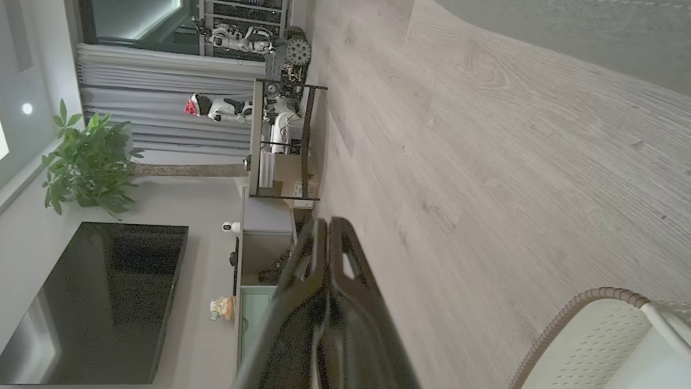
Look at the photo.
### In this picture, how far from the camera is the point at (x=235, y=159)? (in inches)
Somewhere near 149.4 in.

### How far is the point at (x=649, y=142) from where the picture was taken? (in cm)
50.8 cm.

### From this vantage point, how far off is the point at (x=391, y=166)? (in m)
It's roughly 1.379 m from the lens.

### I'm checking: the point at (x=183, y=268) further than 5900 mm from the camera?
No.

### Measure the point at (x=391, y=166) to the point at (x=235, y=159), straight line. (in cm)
About 273.0 cm, straight-line.

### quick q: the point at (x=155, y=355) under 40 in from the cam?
No.

